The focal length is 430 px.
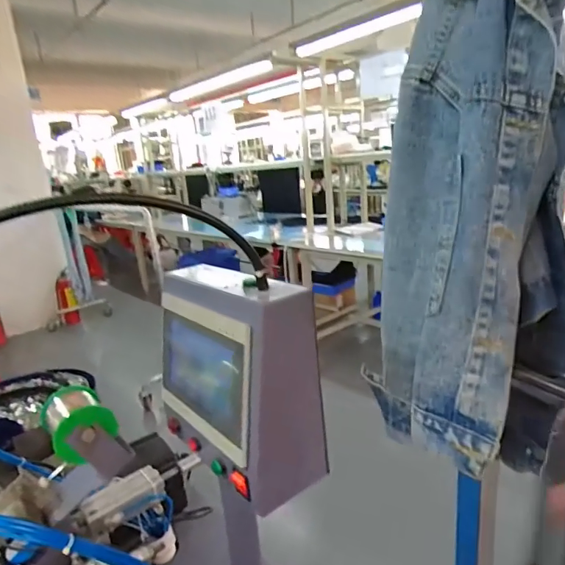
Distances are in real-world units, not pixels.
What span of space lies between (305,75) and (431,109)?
213.1 cm

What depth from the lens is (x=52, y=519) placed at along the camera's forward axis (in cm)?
50.8

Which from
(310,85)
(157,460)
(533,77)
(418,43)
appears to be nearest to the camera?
(533,77)

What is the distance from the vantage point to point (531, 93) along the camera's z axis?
0.400 metres

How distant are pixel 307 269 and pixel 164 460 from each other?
181.1 cm

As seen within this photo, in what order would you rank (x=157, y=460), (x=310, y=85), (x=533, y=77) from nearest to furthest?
(x=533, y=77)
(x=157, y=460)
(x=310, y=85)

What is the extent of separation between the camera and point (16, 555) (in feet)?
1.488

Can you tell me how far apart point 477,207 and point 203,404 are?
14.17 inches

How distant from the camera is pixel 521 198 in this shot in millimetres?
417

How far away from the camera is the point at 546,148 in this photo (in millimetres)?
415

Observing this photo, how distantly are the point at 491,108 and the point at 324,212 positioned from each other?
230.0cm

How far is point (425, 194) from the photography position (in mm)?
485

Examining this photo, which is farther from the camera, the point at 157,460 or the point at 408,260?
the point at 157,460

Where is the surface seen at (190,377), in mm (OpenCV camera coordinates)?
(-111, 115, 524)

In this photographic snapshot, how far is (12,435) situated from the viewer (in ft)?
2.652

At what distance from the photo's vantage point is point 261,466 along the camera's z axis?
1.420 feet

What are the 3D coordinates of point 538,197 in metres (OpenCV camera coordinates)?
(0.250, -0.083, 0.424)

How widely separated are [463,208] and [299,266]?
2153mm

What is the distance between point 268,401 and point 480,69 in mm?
366

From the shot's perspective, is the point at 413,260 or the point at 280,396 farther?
the point at 413,260

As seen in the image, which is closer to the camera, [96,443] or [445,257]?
[445,257]

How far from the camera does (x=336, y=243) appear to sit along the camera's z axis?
9.464 feet

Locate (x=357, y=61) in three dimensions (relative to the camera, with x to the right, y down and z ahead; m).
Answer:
(0.424, -1.256, 2.469)
